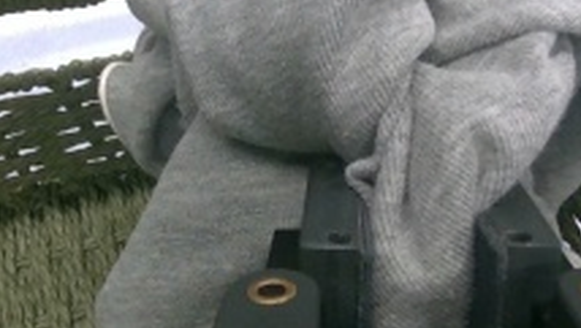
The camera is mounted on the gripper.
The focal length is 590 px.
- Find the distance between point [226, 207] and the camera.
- Around 3.9 inches
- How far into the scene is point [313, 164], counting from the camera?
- Around 3.9 inches
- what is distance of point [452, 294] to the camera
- Around 3.2 inches
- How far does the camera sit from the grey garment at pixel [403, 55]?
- Around 3.3 inches
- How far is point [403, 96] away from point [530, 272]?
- Around 1.2 inches
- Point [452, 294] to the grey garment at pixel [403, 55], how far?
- Around 1.4 inches
